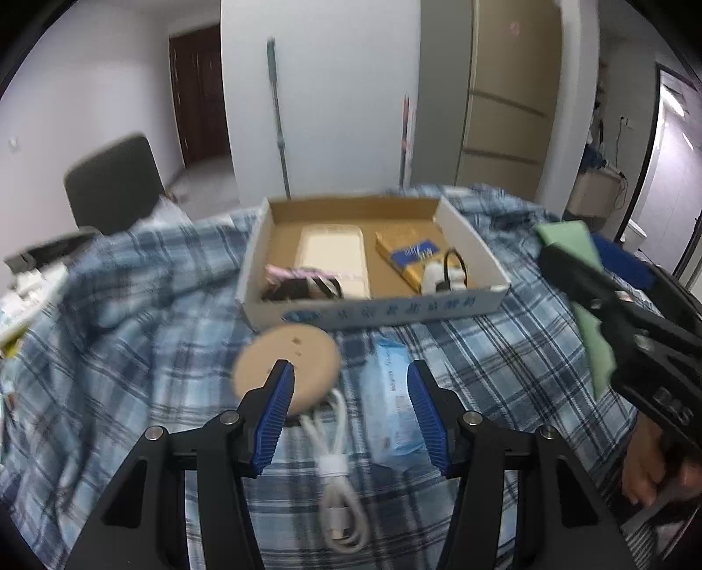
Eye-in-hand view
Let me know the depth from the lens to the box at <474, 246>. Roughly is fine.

28 cm

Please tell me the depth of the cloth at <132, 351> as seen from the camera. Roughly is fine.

17 cm

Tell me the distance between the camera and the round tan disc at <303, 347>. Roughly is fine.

19 cm

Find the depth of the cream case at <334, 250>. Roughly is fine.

30 cm

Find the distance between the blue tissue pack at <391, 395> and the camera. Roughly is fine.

14 cm

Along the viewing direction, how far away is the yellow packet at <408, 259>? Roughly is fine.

28 cm

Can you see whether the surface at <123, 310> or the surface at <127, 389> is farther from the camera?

the surface at <123, 310>

